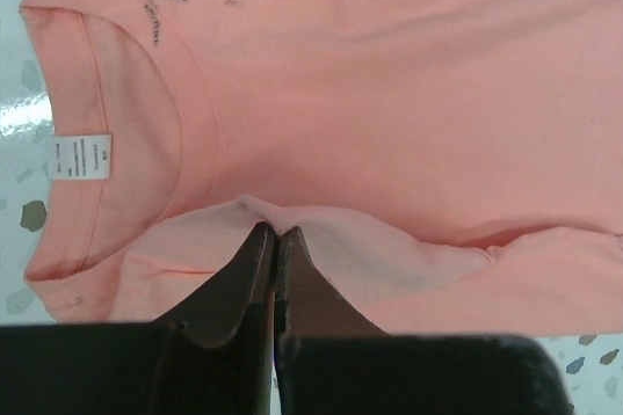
Query: To pick up the white care label, how wide is it across?
Result: ~3.4 cm
Query: how far the pink cloth at column 420, row 59 from the white care label at column 78, row 158
Result: ~21.6 cm
Query: From the camera, how far is the white care label?
Result: ~25.8 cm
